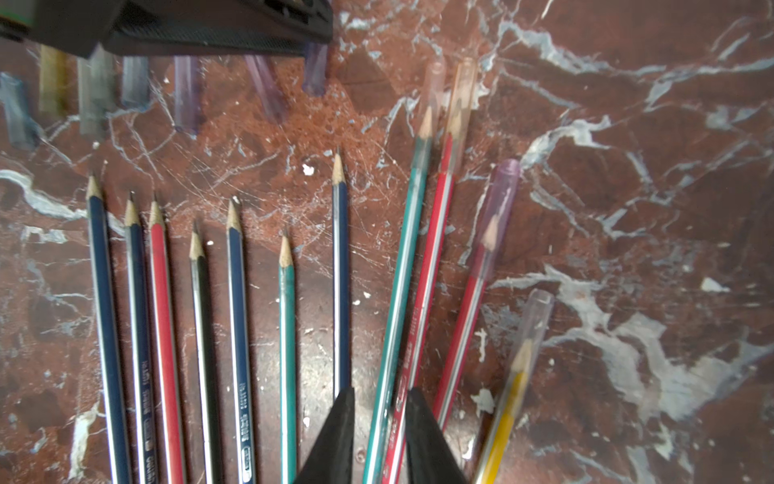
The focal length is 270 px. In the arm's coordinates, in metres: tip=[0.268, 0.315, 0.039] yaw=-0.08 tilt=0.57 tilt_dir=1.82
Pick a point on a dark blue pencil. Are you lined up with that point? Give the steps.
Dark blue pencil: at (240, 357)
Spot straight below the gripper: (391, 373)
Gap right in the image ≈ -0.073 m
Gap up in the image ≈ 0.001 m
Image right, in the arm's axes = (cos(yaw), sin(yaw)) = (cos(-0.08), sin(-0.08)) = (0.997, -0.080)
Image up, in the arm's axes = (-sin(yaw), cos(yaw)) = (0.080, 0.997)
Move = gap right × image right + gap up × image up = -0.073 × (0.997, -0.080) + 0.001 × (0.080, 0.997) = (-0.073, 0.007) m
Goal = tip + move = (0.268, 0.315) + (-0.073, 0.007) = (0.195, 0.322) m
Distance to move = √((-0.073)² + 0.007²) = 0.073 m
Lined up (within 0.02 m)? 0.073 ≥ 0.02, so no
